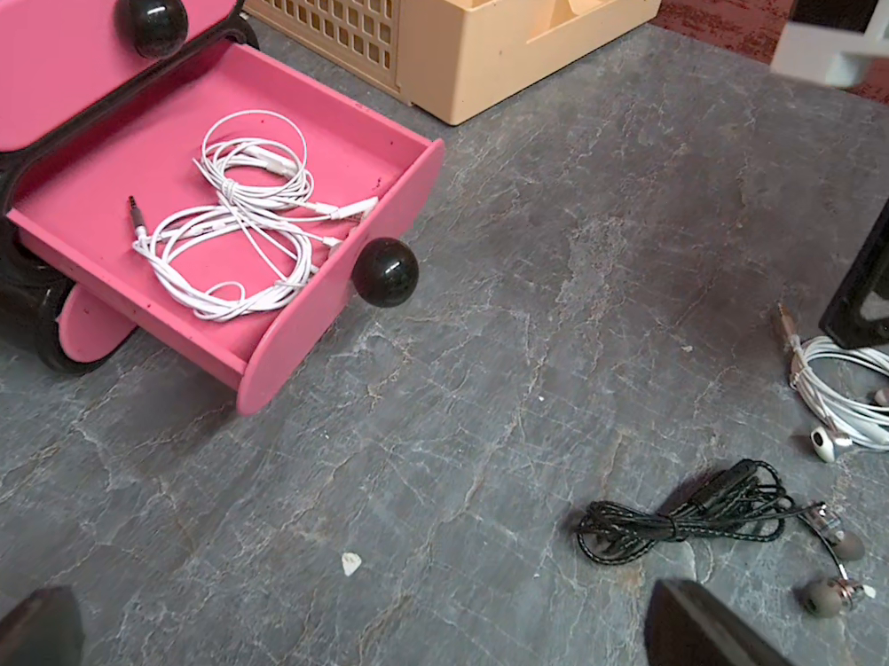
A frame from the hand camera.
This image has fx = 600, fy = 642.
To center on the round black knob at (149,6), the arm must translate left.
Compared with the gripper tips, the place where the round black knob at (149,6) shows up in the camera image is higher.
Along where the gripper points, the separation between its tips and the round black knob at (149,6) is 21.0 cm.
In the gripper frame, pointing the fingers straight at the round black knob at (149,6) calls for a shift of 9.0 cm left and 6.8 cm up.
